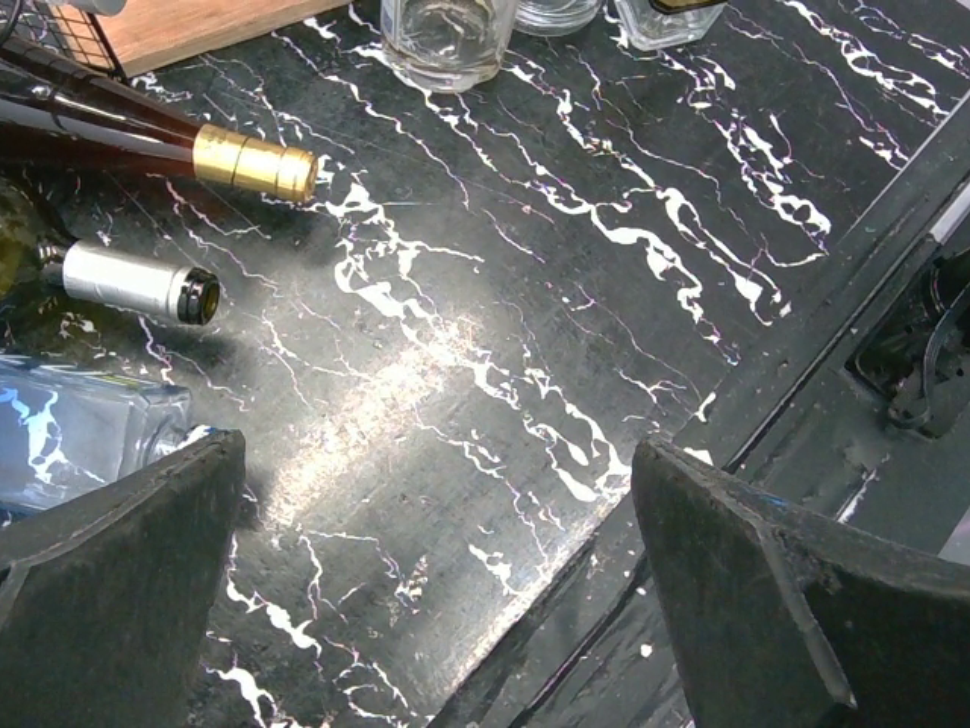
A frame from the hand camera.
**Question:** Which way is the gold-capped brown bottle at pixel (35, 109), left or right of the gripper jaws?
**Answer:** left

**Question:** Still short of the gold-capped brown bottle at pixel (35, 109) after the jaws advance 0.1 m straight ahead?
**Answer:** yep

